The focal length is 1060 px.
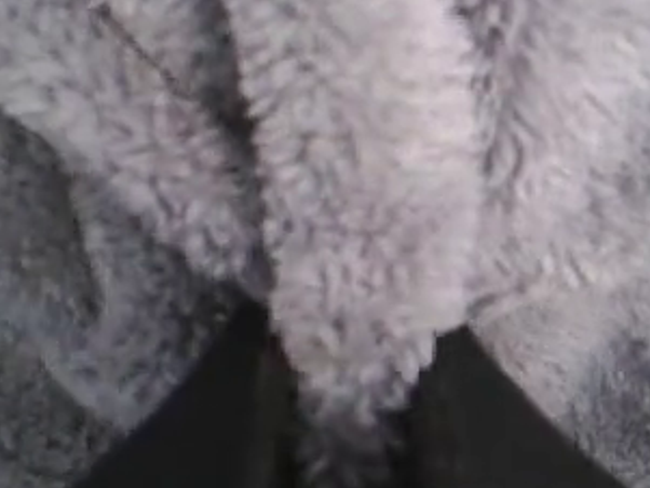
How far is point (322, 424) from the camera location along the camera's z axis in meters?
0.10

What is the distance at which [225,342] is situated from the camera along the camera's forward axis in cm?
10.1

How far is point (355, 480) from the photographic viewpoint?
0.324 ft

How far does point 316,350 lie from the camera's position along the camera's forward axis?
98 mm

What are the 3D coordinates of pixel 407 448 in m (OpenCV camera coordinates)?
(0.007, 0.018, 0.100)

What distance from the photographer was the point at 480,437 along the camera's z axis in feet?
0.28

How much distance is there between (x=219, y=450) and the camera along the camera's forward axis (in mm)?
82

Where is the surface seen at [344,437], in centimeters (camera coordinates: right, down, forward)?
(0.2, 1.7, 9.8)

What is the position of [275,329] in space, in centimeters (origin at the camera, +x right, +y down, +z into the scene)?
(-0.5, 0.8, 10.1)

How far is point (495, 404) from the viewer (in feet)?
0.30

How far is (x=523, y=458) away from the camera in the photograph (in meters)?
0.08

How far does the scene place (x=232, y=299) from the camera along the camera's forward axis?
113 millimetres

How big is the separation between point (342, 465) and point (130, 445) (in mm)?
23
